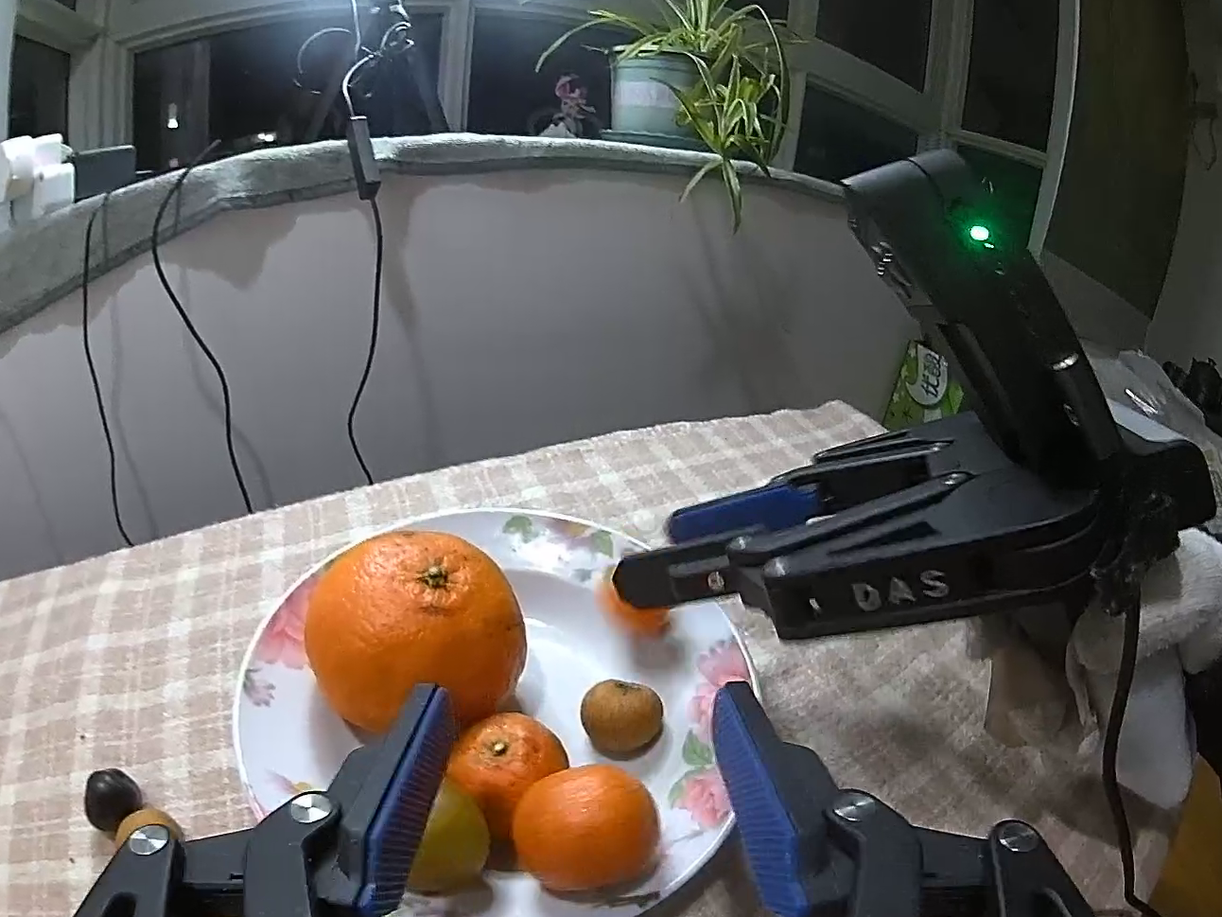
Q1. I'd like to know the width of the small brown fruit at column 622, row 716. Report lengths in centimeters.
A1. 2.7

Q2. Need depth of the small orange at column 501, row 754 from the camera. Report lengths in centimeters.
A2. 15.5

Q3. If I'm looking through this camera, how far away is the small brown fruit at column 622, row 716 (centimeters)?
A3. 18.4

